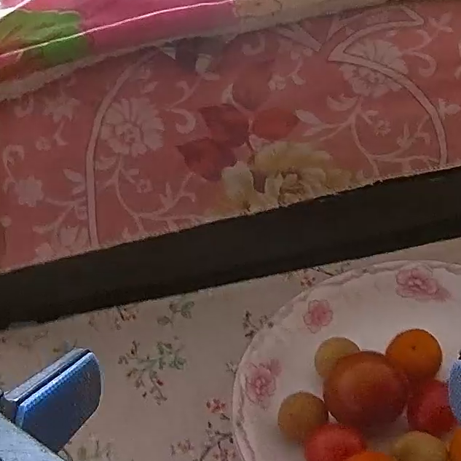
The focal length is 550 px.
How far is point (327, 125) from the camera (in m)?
0.357
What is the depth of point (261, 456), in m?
0.247
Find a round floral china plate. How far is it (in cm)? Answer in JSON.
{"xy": [366, 305], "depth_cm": 33.2}
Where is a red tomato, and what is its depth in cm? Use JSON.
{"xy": [334, 443], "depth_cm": 24.1}
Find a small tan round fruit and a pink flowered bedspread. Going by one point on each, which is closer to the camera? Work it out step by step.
Small tan round fruit: at (301, 414), depth ≈ 26.0 cm
Pink flowered bedspread: at (152, 140), depth ≈ 35.0 cm
Compare the depths: 26.0 < 35.0
Answer: small tan round fruit
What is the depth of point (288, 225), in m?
0.380
